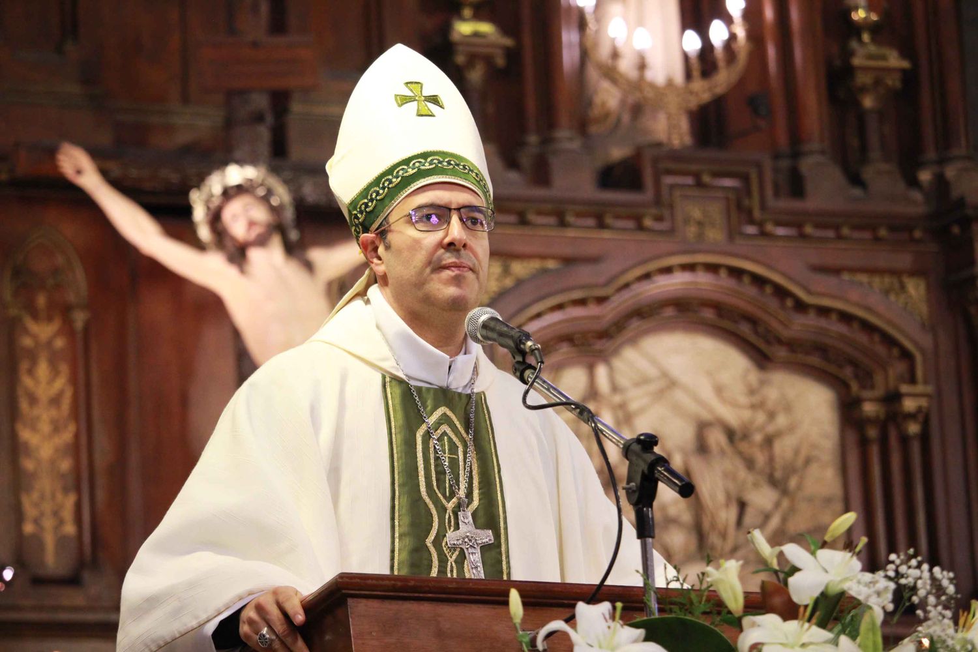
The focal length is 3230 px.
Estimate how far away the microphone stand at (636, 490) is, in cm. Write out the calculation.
Edge pixels: (515, 361), (657, 613)
Real size parallel to the image plane ≈ 42.2 cm
Size in the image = √((657 − 515)² + (613 − 361)²) = 289 px
Distance = focal length × real size ÷ size in the image = 3230 × 42.2 ÷ 289 = 471.6 cm
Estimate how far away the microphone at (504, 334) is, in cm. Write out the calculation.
Edge pixels: (465, 319), (542, 355)
Real size parallel to the image plane ≈ 14.6 cm
Size in the image = √((542 − 465)² + (355 − 319)²) = 85 px
Distance = focal length × real size ÷ size in the image = 3230 × 14.6 ÷ 85 = 554.8 cm
